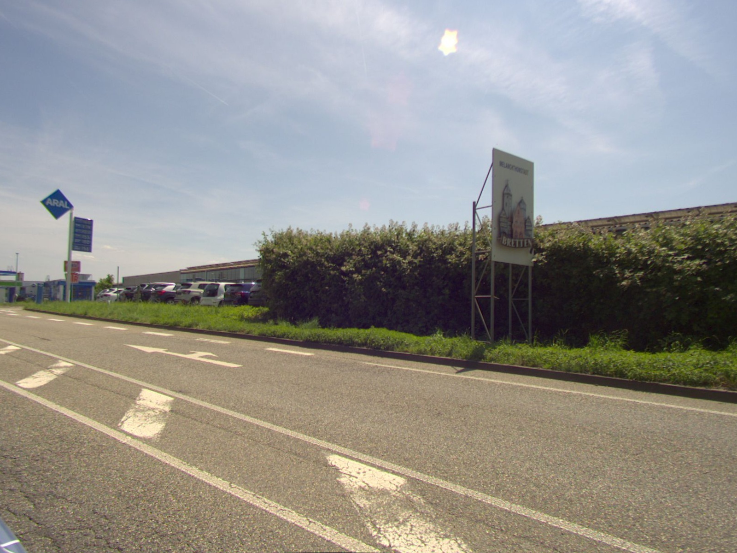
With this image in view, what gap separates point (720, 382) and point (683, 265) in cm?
298

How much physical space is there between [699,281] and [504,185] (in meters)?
3.78

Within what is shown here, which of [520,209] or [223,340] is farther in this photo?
[223,340]

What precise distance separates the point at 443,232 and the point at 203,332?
780 centimetres

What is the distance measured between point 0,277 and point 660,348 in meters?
96.2

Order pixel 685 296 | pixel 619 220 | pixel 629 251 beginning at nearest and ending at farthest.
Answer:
pixel 685 296
pixel 629 251
pixel 619 220

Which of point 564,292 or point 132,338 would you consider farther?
point 132,338

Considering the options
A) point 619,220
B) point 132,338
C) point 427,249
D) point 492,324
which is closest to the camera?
point 492,324

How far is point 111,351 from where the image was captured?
1051 cm

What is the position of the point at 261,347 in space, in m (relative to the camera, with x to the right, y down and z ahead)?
(-2.68, 1.73, 11.36)

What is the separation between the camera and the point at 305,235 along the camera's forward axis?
17.3 m

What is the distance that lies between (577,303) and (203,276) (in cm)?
4959

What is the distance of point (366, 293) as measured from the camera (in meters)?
13.0

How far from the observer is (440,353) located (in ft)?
29.1

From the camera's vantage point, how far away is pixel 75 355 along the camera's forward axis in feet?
32.2

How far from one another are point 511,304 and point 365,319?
13.0 ft

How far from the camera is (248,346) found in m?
11.8

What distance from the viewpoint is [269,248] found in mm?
16519

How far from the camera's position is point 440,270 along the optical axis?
1191 cm

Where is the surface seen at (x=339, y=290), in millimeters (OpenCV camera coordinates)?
(-907, 409, 14098)

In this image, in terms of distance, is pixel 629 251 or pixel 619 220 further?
pixel 619 220

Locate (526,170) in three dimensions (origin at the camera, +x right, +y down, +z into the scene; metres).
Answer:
(3.49, -2.29, 10.48)

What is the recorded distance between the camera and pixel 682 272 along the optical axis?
28.1 feet
